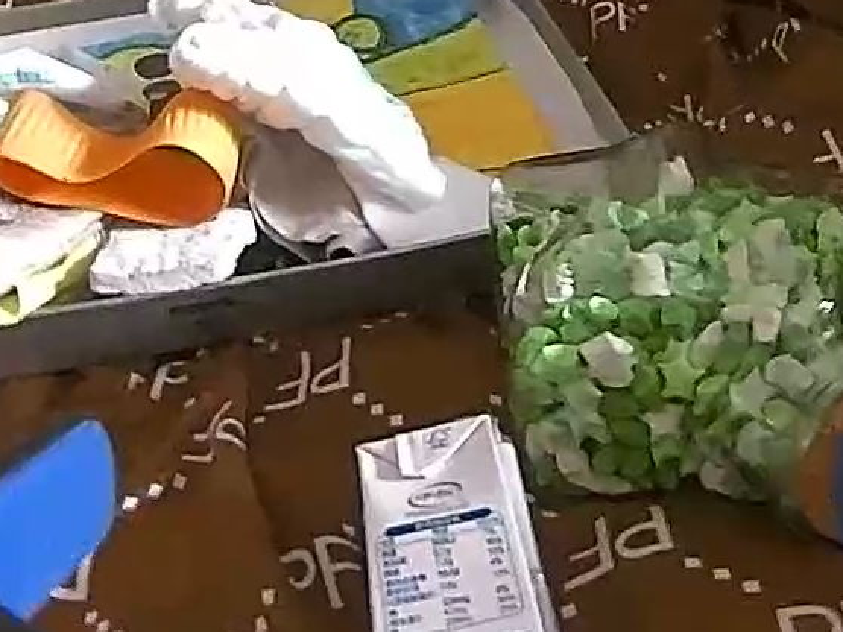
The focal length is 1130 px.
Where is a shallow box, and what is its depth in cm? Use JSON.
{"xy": [397, 5], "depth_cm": 64.9}
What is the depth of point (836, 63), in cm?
49.3
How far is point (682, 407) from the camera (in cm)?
32.7
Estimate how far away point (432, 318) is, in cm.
43.6
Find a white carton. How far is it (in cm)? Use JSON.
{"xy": [456, 581], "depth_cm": 25.9}
